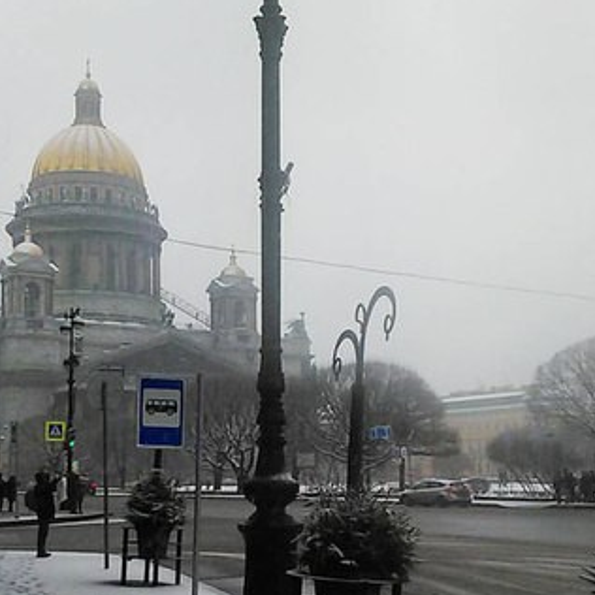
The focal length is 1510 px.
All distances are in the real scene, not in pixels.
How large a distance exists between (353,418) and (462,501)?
46.4 m

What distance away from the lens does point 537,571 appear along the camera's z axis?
988 inches

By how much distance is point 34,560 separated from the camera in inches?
1005

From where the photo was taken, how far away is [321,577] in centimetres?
1051

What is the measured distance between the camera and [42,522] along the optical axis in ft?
83.9

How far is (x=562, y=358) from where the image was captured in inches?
2924

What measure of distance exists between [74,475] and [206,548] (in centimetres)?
2649

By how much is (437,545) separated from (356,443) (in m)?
8.97

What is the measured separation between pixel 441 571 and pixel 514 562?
3039 millimetres

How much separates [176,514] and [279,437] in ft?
25.7

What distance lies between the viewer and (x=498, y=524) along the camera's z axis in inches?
1856

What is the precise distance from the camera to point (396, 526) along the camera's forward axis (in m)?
10.8

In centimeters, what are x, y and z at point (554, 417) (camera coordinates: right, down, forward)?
(1353, 626, 8053)

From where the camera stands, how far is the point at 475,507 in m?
70.6

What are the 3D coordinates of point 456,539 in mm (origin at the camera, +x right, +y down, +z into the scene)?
(3812, 5785, 36843)

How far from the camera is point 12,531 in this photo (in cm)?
4039

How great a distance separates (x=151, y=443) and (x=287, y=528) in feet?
14.8

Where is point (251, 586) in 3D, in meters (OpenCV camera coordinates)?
(-0.38, 2.38, 12.69)
